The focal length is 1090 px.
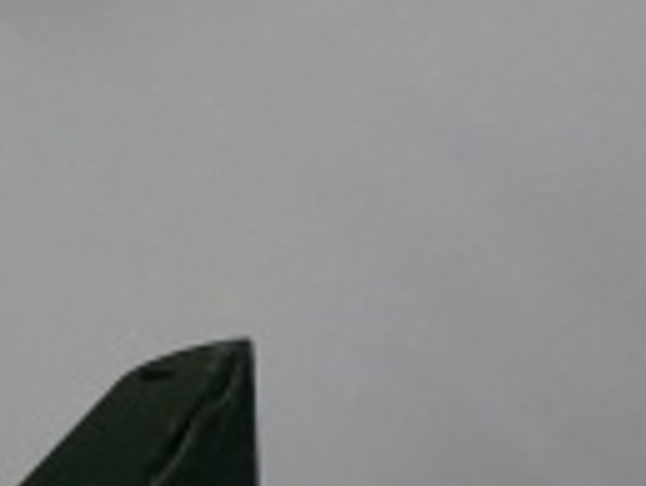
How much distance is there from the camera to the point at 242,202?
232mm

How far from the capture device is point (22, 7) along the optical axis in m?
0.291

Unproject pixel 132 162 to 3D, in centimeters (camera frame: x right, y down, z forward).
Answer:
(-4.0, -1.7, 24.7)

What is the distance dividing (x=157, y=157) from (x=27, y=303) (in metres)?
0.042

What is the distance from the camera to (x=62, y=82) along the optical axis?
0.884ft

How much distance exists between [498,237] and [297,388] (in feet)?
0.159

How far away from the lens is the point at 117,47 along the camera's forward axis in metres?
0.273

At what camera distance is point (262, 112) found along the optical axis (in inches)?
9.76

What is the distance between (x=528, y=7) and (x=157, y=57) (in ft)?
0.286

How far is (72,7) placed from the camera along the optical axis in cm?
28.6

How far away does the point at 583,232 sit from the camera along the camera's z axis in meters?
0.207

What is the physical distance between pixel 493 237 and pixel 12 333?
0.316 feet

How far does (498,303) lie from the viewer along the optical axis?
0.201 meters

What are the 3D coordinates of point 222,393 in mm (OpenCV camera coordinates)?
(-8, 12, 91)

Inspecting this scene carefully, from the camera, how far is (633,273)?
7.79 inches

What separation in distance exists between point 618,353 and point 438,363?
0.033 meters

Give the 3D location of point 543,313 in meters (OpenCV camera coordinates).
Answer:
(0.041, 0.013, 0.197)
